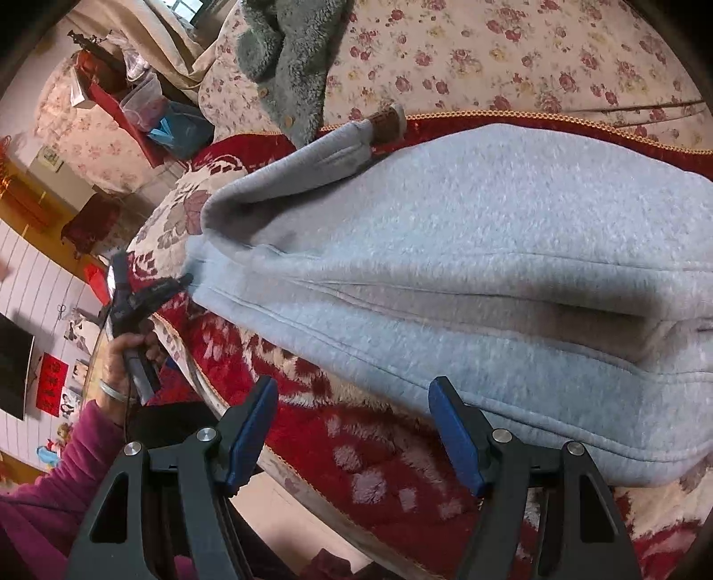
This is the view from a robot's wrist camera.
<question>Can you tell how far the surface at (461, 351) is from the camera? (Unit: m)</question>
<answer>The depth of the surface at (461, 351) is 0.142 m.</answer>
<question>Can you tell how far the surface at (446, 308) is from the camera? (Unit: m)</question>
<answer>The surface at (446, 308) appears at a camera distance of 0.159 m.</answer>
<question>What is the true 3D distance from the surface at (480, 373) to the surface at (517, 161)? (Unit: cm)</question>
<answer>Measured in 3D, the distance from the surface at (480, 373) to the surface at (517, 161) is 16.3 cm.</answer>
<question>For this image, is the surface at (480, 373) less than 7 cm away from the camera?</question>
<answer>No.</answer>
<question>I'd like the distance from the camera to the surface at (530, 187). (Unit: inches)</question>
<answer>Along the camera's viewing axis, the surface at (530, 187) is 5.9 in out.</answer>
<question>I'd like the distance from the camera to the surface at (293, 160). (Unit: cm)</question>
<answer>The range from the camera to the surface at (293, 160) is 23.5 cm.</answer>
